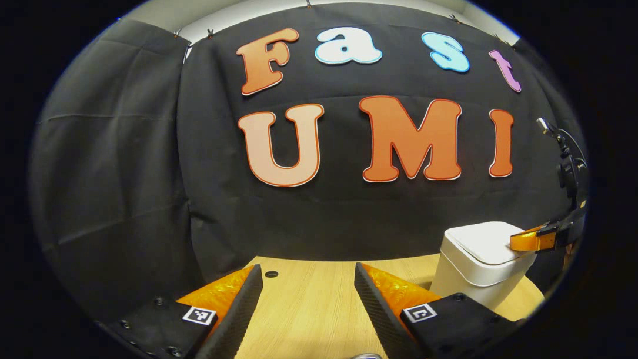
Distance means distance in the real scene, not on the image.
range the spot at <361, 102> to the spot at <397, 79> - 16.3 centimetres.
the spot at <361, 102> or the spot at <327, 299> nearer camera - The spot at <327, 299>.
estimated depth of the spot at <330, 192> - 60.0 centimetres.
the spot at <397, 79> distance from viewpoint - 49.3 centimetres.
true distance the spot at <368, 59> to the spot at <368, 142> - 32.3 centimetres.
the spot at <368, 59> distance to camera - 48.5 centimetres.
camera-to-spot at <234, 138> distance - 64.2 centimetres.
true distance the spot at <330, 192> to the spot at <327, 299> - 38.0 centimetres.
